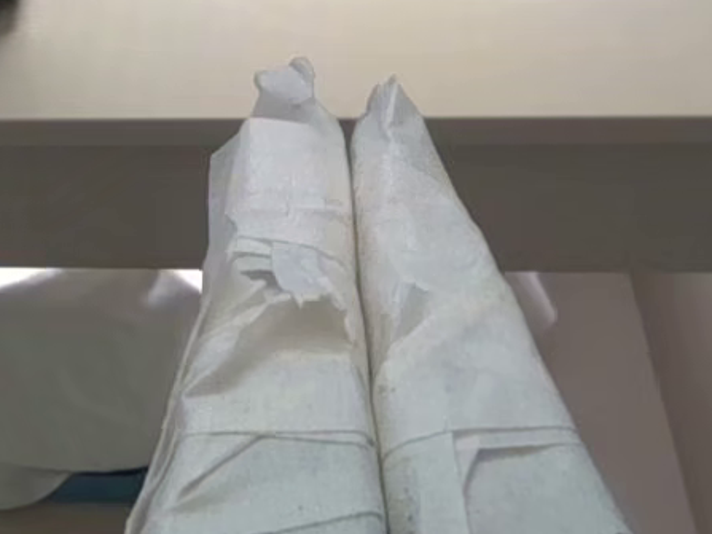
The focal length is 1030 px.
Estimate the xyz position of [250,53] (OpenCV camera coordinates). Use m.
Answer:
(-0.047, -0.094, 0.448)

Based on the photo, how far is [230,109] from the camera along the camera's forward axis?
1.387 ft

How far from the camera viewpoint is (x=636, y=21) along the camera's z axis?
18.49 inches

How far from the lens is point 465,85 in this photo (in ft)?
1.435

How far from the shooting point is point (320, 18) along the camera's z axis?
1.535 feet

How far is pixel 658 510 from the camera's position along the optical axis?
872 mm

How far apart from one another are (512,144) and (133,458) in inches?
18.27

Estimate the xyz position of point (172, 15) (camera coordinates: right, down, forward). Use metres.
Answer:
(-0.085, -0.117, 0.467)

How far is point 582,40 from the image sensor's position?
460 mm

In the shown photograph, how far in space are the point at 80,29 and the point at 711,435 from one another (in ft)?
1.933

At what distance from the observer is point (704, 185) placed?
459mm

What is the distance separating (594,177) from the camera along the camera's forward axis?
0.451 metres

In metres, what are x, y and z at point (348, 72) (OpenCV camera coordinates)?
(-0.004, -0.083, 0.440)

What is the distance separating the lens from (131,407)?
751mm
